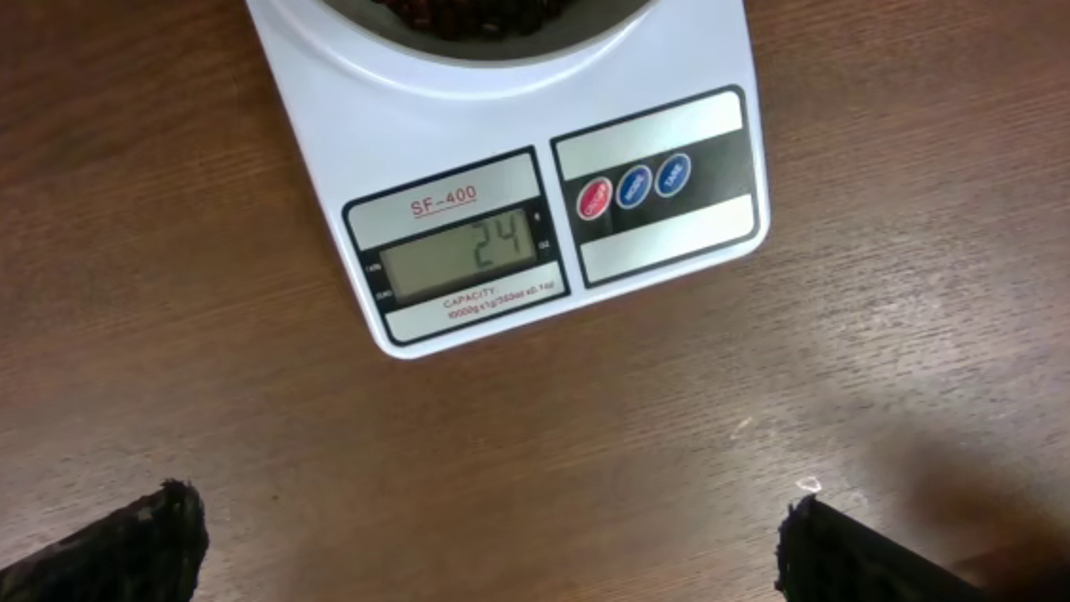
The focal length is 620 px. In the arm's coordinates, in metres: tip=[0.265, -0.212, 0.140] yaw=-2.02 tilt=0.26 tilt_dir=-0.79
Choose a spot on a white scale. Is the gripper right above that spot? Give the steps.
White scale: at (547, 185)
Going straight down, the gripper lands at: (469, 326)
Gap right in the picture ≈ 0.027 m
Gap up in the picture ≈ 0.052 m
Picture right, in the arm's axes = (cos(yaw), sin(yaw)) = (cos(-2.02), sin(-2.02)) = (-0.434, -0.901)
Picture up, in the arm's axes = (-sin(yaw), cos(yaw)) = (0.901, -0.434)
Move = gap right * picture right + gap up * picture up = 0.027 * (-0.434, -0.901) + 0.052 * (0.901, -0.434) = (0.035, -0.047) m
New position = tip + move = (0.265, -0.212) + (0.035, -0.047) = (0.300, -0.259) m
Distance to move = sqrt(0.035^2 + (-0.047)^2) = 0.059 m
Lined up (within 0.02 m)? 0.059 >= 0.02, so no
